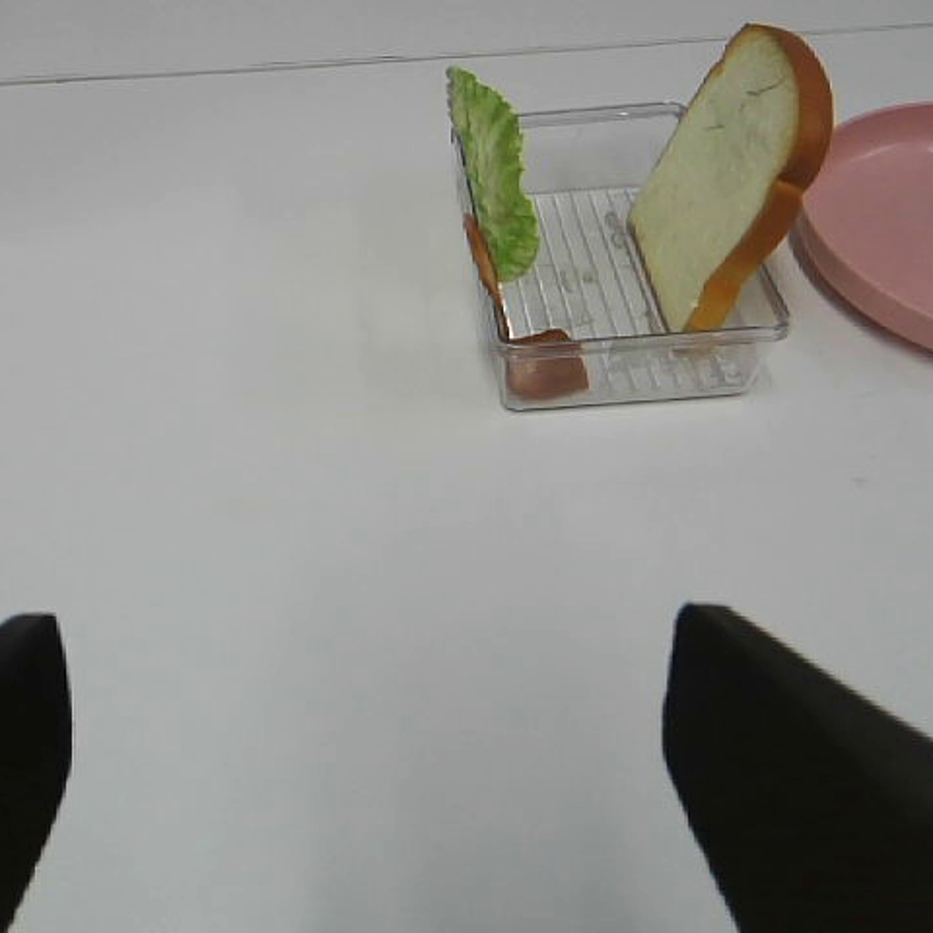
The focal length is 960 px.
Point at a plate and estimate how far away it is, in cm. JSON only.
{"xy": [893, 228], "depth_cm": 53.9}
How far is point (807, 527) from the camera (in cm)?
42.1
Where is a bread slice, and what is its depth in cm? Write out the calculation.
Position in the image: (714, 205)
Endpoints: (659, 304), (808, 47)
Size in the image = √((808 − 659)² + (304 − 47)²) = 297 px
Actual size ≈ 13.5 cm
Depth = focal length × actual size / size in the image = 960 × 13.5 / 297 = 43.6 cm
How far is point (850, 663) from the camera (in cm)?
37.9
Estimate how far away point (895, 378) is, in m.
0.475
